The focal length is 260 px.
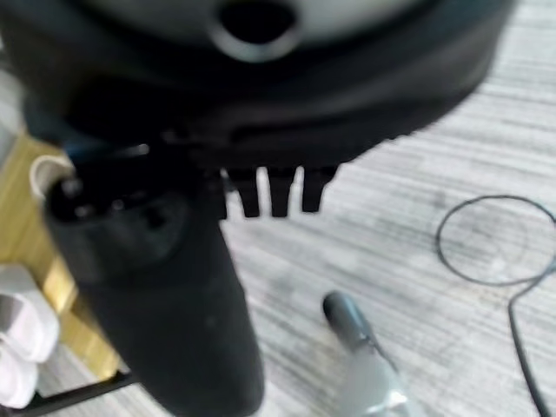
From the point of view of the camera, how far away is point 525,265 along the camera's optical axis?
0.456m

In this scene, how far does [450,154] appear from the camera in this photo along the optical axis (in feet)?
1.746

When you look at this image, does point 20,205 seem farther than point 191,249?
Yes

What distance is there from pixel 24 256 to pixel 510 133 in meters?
0.965

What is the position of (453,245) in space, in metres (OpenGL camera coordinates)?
(0.336, -0.052, -0.502)

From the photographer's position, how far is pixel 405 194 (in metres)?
0.549

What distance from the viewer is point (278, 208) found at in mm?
134

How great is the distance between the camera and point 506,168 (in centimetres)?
49.3

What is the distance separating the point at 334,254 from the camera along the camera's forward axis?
1.895ft

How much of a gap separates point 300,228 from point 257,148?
1.839 ft

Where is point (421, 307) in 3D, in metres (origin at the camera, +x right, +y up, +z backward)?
(0.274, -0.168, -0.497)

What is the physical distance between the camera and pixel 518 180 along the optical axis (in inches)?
18.99

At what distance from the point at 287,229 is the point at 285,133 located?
577 millimetres

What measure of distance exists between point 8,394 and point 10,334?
94mm

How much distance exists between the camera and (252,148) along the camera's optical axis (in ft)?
0.212

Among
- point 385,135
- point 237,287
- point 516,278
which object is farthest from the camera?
point 516,278

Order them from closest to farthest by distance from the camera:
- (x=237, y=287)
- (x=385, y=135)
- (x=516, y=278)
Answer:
(x=385, y=135), (x=237, y=287), (x=516, y=278)

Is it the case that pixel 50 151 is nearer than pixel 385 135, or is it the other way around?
pixel 385 135

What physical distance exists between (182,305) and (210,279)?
10 millimetres

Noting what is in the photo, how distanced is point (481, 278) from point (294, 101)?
578 mm

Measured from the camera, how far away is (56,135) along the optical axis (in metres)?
0.064

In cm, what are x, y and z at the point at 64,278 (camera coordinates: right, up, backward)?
(-36.4, -10.3, -45.0)
